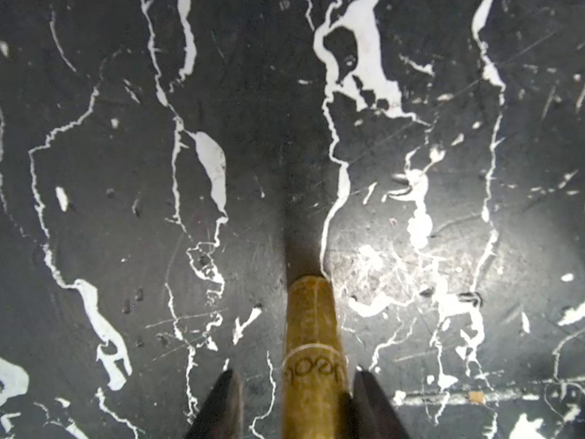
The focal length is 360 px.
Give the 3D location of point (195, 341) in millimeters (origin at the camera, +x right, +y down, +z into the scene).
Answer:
(-39, 45, 149)

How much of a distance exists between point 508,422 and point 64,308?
7.60 inches

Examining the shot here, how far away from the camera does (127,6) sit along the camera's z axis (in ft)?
0.326

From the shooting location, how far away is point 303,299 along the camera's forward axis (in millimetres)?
123

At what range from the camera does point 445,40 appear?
0.331 feet

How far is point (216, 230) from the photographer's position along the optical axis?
0.129 meters

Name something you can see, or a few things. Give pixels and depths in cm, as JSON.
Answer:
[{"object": "glittery gold lipstick", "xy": [312, 375], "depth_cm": 9.6}]

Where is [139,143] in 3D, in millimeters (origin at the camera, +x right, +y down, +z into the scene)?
(-49, -24, 116)

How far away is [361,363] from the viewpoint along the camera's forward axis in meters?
0.153

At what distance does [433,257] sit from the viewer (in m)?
0.131

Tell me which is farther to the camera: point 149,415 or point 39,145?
point 149,415

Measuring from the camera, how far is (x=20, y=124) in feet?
0.375

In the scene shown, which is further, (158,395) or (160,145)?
(158,395)

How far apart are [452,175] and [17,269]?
16.0 centimetres

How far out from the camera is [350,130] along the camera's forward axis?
0.370ft

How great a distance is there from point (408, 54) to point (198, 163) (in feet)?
0.241

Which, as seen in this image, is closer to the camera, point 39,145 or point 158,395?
point 39,145

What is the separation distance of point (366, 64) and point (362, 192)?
3.9cm
